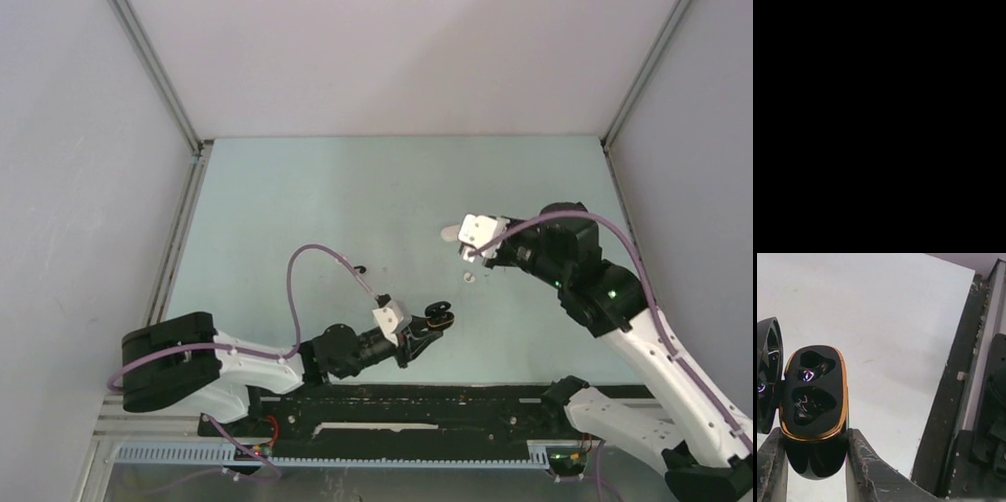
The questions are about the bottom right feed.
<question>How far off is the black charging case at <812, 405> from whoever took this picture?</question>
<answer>About 0.119 meters.</answer>
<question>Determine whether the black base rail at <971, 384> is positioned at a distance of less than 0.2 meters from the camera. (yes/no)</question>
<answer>No</answer>
